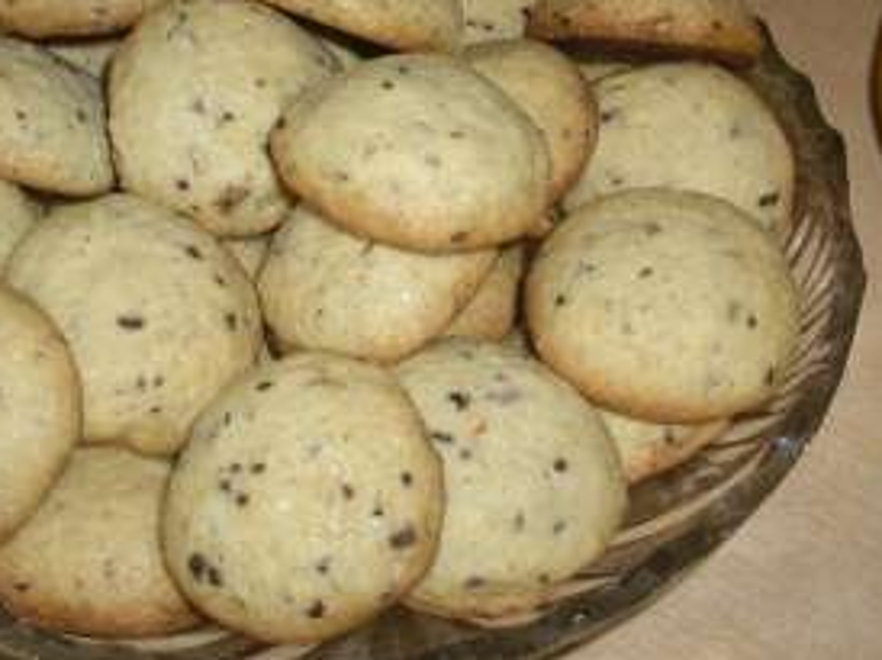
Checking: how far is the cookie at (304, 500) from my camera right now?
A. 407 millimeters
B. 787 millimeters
A

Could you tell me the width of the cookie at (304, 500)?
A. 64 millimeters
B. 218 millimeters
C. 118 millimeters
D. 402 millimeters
A

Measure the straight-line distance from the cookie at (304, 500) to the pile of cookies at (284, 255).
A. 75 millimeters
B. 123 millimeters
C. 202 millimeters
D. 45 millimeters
A

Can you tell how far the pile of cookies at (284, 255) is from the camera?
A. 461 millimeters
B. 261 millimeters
A

